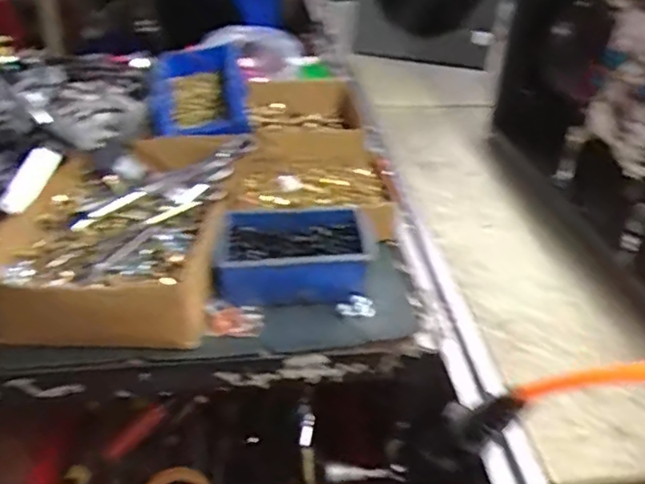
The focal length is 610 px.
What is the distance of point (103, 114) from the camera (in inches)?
29.60

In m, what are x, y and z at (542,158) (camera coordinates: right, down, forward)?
(0.313, -0.119, 0.860)

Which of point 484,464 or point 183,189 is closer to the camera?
point 484,464

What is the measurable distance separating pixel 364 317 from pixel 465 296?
0.410ft

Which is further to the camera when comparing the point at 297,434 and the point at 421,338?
the point at 297,434

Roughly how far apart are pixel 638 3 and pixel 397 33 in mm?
546

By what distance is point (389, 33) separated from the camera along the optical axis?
1143 millimetres

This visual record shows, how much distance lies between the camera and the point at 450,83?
3.355 ft

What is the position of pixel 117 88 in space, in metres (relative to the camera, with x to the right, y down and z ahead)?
(-0.284, -0.212, 0.839)

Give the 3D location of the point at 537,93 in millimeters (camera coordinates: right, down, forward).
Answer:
(297, -206, 840)

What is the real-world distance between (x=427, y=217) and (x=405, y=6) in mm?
569

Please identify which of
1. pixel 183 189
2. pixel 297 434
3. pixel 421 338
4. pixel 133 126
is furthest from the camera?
pixel 297 434

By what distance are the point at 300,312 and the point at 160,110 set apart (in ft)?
1.059

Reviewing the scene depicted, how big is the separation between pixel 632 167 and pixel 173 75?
21.78 inches

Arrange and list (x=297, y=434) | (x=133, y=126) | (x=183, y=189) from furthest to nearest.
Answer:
(x=297, y=434) > (x=133, y=126) > (x=183, y=189)

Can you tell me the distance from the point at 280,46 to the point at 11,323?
642mm

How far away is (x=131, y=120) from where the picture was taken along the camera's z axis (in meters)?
0.750

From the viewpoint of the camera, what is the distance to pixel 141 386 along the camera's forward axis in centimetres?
50.4

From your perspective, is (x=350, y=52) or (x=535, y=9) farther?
(x=350, y=52)

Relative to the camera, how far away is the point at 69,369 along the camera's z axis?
49.2cm

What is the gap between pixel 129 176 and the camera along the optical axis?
26.70 inches

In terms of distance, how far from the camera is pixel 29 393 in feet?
1.597

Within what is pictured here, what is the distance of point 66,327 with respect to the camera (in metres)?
0.488
